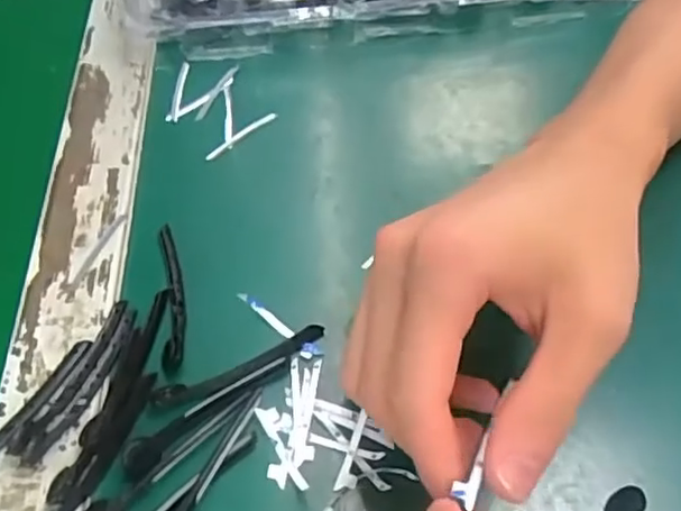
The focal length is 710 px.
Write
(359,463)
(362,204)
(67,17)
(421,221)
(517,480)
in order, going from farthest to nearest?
1. (67,17)
2. (362,204)
3. (359,463)
4. (421,221)
5. (517,480)

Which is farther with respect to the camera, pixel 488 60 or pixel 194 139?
pixel 488 60

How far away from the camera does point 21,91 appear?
3.998 ft

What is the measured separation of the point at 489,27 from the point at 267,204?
0.188 m

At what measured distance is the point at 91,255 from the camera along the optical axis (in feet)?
1.018

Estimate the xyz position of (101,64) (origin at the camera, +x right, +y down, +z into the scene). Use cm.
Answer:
(-13.3, -10.5, 38.4)

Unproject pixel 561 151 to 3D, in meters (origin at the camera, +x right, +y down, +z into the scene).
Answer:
(0.079, -0.038, 0.259)

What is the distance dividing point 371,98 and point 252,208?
9.9cm

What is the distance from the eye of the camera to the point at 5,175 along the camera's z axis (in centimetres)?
132.0

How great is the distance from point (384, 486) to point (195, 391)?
0.080 metres

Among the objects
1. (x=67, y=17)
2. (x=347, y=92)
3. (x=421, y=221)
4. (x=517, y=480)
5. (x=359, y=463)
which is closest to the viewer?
(x=517, y=480)

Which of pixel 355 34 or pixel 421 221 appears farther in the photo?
pixel 355 34

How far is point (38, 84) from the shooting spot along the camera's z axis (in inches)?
47.91

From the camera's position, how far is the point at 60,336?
0.286 meters

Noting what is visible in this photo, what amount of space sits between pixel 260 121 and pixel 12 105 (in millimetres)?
1034

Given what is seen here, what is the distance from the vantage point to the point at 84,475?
0.250 meters

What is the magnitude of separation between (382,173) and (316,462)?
5.88 inches

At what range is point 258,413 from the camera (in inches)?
10.56

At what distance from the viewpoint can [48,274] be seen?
0.304 m

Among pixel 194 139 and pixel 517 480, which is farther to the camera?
pixel 194 139

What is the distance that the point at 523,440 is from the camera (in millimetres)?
212

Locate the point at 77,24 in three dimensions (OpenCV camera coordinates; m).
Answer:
(-0.429, -0.377, 1.130)

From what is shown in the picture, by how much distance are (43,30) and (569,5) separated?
968 millimetres
